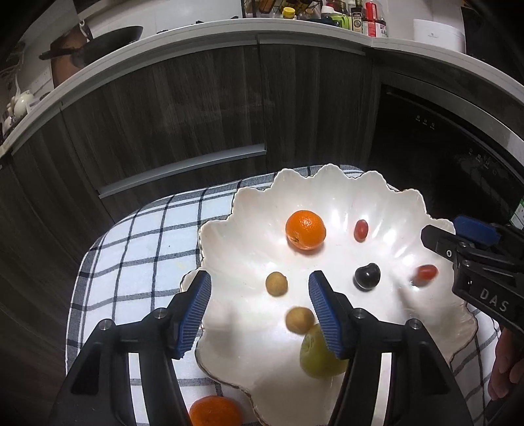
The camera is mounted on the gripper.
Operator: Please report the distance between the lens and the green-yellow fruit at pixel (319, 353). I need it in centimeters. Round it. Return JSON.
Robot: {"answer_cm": 12}
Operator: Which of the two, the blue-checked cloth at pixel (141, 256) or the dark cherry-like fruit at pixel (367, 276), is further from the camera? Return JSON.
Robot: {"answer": "blue-checked cloth"}
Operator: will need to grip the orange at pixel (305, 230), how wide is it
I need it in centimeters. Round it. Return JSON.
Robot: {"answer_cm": 5}
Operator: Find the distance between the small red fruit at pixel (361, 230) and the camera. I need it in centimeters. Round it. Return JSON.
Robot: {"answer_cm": 23}
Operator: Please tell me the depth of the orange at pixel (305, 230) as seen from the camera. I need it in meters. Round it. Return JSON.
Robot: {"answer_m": 0.21}
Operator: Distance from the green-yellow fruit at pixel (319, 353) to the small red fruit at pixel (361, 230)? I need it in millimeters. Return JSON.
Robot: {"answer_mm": 165}
